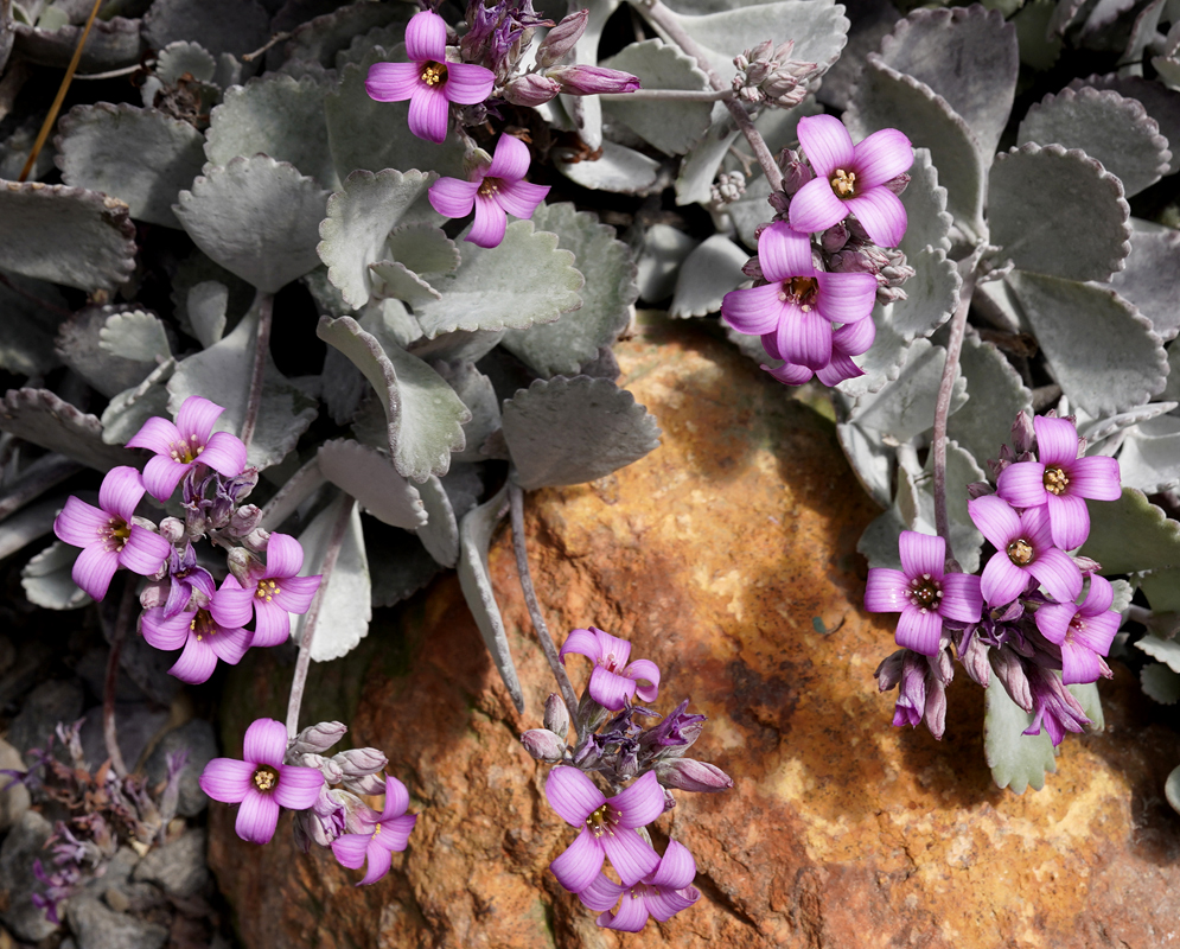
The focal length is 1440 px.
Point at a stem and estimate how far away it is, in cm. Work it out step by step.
Pixel: (536, 606)
Edge pixels: (510, 481), (576, 741)
Size in pixels = sqrt((576 - 510)^2 + (741 - 481)^2) = 268 px
Physical size: about 5.0 cm
Distance from the camera = focal length * physical size / size in pixels = 1440 * 5.0 / 268 = 26.9 cm
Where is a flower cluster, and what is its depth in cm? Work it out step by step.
Pixel: (1009, 588)
Edge pixels: (938, 736), (1080, 439)
Size in pixels = sqrt((1080 - 938)^2 + (736 - 439)^2) = 329 px
Physical size: about 5.4 cm
Distance from the camera = focal length * physical size / size in pixels = 1440 * 5.4 / 329 = 23.6 cm
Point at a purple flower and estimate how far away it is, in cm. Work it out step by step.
Pixel: (797, 300)
Edge pixels: (731, 291), (856, 322)
Size in pixels = sqrt((856 - 731)^2 + (322 - 291)^2) = 129 px
Physical size: about 2.0 cm
Distance from the camera = focal length * physical size / size in pixels = 1440 * 2.0 / 129 = 22.3 cm
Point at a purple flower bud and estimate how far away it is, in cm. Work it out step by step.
Pixel: (592, 80)
Edge pixels: (546, 75), (638, 83)
Size in pixels = sqrt((638 - 546)^2 + (83 - 75)^2) = 92 px
Physical size: about 1.5 cm
Distance from the camera = focal length * physical size / size in pixels = 1440 * 1.5 / 92 = 23.5 cm
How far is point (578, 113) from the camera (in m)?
0.28
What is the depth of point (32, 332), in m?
0.31
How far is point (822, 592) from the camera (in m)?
0.28
